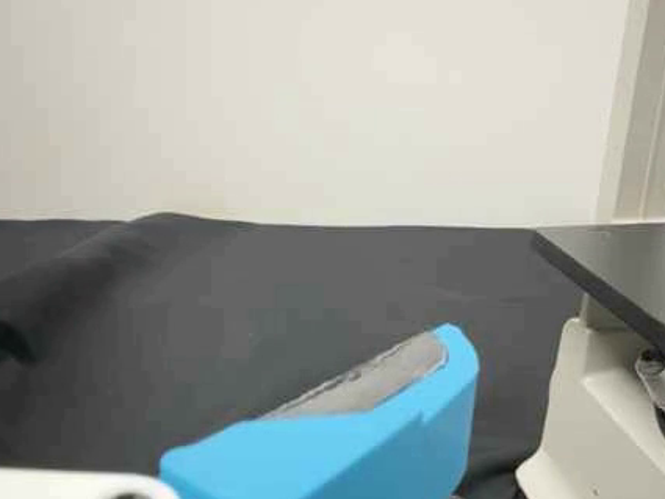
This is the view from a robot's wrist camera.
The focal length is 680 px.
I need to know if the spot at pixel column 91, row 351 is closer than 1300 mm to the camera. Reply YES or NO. YES
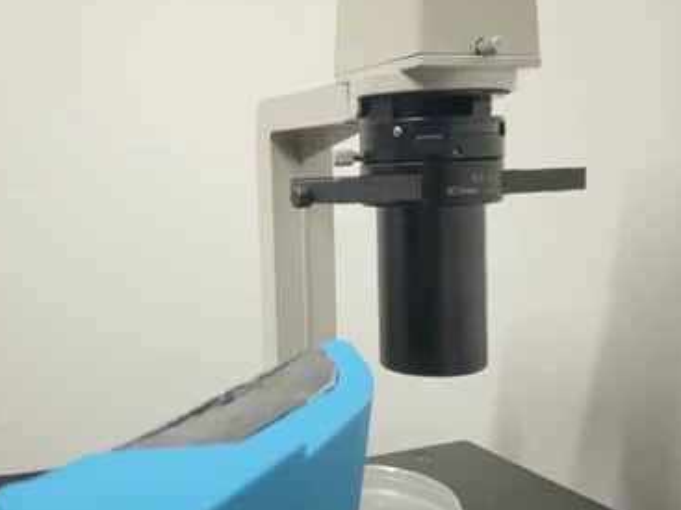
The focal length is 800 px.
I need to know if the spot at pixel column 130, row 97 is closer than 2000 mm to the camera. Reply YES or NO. YES
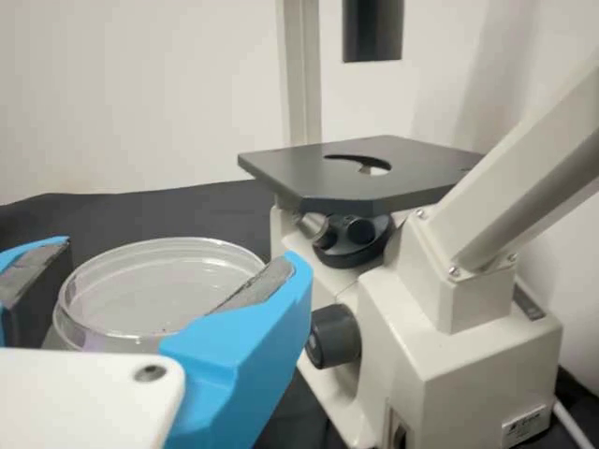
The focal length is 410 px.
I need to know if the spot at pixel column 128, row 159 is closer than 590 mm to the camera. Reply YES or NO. NO
